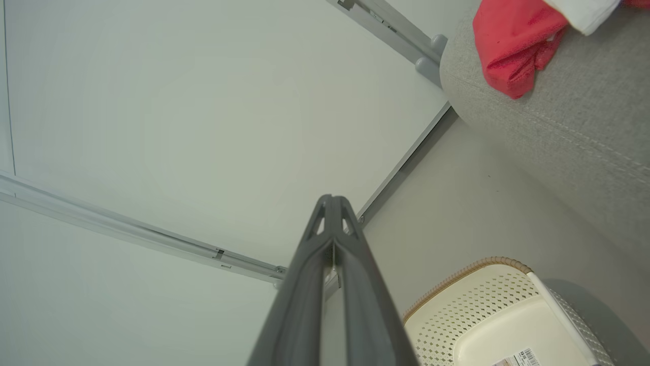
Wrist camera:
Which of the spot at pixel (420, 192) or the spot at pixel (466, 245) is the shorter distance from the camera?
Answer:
The spot at pixel (466, 245)
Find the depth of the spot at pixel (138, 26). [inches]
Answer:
Approximately 24.4 inches
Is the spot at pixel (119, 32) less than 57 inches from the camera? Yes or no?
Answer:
Yes
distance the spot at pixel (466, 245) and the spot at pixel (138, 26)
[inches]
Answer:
Approximately 39.2 inches
